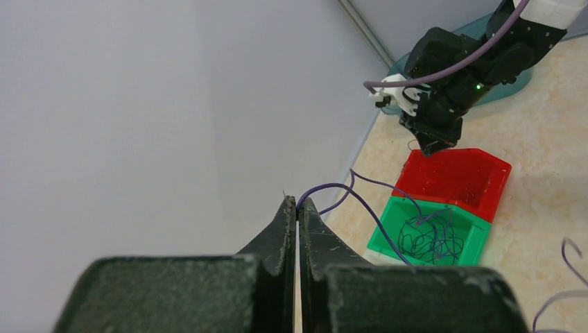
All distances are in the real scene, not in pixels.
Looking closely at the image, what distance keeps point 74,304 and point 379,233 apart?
608mm

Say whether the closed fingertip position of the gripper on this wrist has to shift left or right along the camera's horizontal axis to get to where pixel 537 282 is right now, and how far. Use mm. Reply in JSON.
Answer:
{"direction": "right", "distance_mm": 26}

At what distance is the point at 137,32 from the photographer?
60.5 centimetres

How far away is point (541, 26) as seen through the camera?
0.325 metres

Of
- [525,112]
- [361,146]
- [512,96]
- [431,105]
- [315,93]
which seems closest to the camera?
[431,105]

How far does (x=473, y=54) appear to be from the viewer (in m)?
0.373

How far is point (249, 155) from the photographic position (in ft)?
2.465

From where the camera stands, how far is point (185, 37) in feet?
2.165

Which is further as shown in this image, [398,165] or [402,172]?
[398,165]

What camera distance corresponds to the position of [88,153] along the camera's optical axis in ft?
1.845

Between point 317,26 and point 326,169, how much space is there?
0.415 meters

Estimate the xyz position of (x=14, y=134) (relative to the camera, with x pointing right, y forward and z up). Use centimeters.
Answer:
(-48.2, 50.3, 5.4)

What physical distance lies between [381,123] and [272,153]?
36.6 cm

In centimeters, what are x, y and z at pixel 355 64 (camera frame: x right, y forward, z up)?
(17.9, 95.0, 32.5)

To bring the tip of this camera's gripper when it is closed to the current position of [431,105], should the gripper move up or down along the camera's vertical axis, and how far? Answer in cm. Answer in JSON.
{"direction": "up", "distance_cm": 11.6}

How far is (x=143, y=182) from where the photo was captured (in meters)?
0.618

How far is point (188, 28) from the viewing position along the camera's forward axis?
26.06 inches

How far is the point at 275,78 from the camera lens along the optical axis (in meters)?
0.789

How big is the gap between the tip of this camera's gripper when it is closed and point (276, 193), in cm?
65.2

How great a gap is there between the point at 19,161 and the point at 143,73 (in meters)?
0.265

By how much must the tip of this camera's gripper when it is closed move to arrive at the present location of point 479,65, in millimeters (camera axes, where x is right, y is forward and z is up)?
(234, 234, 150)

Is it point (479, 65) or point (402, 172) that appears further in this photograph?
point (402, 172)

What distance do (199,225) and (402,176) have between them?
0.463 metres

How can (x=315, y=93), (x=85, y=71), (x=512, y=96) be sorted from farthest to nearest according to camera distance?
(x=315, y=93)
(x=512, y=96)
(x=85, y=71)

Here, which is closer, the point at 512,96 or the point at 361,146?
the point at 512,96

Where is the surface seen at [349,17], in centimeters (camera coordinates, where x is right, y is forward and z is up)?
(15.6, 92.8, 46.3)

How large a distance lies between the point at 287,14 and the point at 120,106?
0.486 meters
